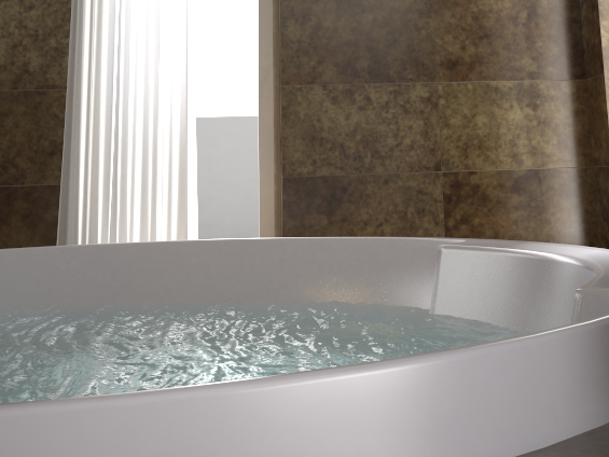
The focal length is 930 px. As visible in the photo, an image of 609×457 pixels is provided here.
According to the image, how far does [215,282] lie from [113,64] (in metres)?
1.61

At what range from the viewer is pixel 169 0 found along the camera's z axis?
364cm

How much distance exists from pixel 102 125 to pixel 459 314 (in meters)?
2.16

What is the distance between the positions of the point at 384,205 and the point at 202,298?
1.59 meters

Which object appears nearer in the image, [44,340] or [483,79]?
[44,340]

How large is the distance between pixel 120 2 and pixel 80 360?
2336mm

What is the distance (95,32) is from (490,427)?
311cm

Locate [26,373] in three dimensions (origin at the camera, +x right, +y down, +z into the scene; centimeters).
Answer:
(-41, 20, 153)

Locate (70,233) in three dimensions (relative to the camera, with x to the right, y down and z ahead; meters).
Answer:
(-0.86, 0.00, 3.63)

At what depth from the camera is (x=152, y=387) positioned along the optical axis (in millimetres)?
1377

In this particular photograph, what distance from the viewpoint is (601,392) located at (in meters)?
0.89

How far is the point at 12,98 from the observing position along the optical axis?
3653 mm

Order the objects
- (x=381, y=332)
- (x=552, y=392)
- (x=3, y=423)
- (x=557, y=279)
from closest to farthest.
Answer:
(x=3, y=423)
(x=552, y=392)
(x=557, y=279)
(x=381, y=332)

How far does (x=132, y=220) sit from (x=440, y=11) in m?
1.46

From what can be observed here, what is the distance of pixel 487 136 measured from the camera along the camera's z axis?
12.4 ft

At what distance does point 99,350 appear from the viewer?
1.66 meters

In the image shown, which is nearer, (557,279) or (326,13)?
(557,279)

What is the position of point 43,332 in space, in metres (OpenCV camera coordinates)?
(-0.48, 0.18, 1.87)

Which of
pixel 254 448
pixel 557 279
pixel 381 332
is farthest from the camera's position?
pixel 381 332

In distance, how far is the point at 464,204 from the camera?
379 cm

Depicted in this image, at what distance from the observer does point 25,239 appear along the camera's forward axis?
368 centimetres

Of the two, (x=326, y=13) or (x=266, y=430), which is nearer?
(x=266, y=430)

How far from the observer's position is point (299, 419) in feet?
2.34
